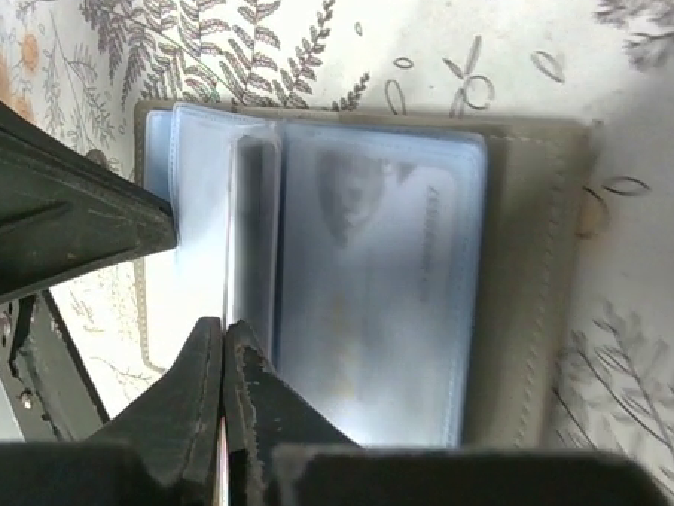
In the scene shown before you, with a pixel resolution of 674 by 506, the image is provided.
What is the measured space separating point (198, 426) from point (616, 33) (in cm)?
9.6

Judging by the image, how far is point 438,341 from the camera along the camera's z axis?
5.78 inches

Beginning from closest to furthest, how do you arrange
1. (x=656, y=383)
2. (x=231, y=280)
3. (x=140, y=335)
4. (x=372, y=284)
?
(x=656, y=383)
(x=372, y=284)
(x=231, y=280)
(x=140, y=335)

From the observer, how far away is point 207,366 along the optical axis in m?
0.106

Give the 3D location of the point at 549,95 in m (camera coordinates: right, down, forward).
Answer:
(0.039, -0.029, 0.128)

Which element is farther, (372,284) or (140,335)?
(140,335)

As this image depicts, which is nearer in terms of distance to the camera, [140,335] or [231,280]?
[231,280]

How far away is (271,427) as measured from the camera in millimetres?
82

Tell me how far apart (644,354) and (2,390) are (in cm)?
42.6

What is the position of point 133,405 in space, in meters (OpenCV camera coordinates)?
(-0.029, 0.022, 0.088)

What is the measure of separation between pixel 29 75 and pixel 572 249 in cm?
27.6

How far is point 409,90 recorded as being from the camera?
0.149 m

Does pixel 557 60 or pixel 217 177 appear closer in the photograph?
pixel 557 60

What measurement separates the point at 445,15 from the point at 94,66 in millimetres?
166

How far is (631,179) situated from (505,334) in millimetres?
40

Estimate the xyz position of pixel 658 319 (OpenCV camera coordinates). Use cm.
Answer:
(5.5, 1.2, 12.2)

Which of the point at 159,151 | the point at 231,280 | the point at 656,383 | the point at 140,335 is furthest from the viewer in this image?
the point at 140,335

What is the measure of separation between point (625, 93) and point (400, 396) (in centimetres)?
8.0

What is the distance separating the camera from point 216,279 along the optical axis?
0.195 metres

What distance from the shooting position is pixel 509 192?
5.37 inches

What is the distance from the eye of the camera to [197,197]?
19.7cm

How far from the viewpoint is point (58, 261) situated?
206 millimetres

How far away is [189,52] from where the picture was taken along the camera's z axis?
20.4 centimetres
